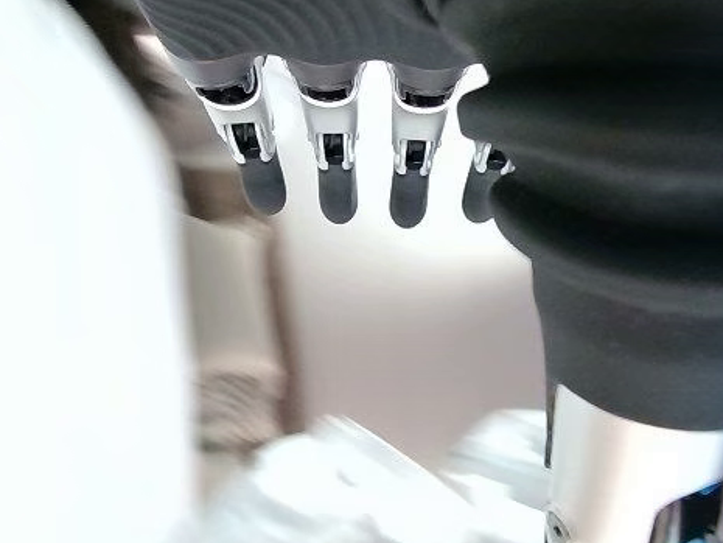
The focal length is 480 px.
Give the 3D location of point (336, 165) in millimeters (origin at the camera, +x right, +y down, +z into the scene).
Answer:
(-9, -38, 183)

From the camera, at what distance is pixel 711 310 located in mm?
57

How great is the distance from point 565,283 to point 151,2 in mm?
78

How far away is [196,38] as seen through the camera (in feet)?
0.29

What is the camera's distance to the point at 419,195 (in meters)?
0.19

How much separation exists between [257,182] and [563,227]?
0.434ft

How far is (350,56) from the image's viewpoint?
8.8 centimetres

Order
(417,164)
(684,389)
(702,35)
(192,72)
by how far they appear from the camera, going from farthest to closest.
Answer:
(417,164), (192,72), (684,389), (702,35)

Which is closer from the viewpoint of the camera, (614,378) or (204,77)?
(614,378)

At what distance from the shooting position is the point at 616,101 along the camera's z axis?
5.3 cm

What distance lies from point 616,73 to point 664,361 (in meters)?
0.04

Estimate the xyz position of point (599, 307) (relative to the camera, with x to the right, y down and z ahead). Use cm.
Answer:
(3.4, 0.5, 6.9)

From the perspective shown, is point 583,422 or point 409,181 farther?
point 409,181

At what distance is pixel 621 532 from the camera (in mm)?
87

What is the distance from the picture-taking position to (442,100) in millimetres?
152

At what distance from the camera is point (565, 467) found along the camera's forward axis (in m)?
0.09

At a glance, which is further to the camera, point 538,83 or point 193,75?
point 193,75

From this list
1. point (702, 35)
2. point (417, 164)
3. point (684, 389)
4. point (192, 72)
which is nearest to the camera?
point (702, 35)

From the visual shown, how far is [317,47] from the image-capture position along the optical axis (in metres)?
0.09

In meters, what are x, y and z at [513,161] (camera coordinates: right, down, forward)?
(0.021, -0.015, 0.071)

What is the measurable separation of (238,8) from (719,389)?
0.298 feet

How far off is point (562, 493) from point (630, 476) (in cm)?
1.7
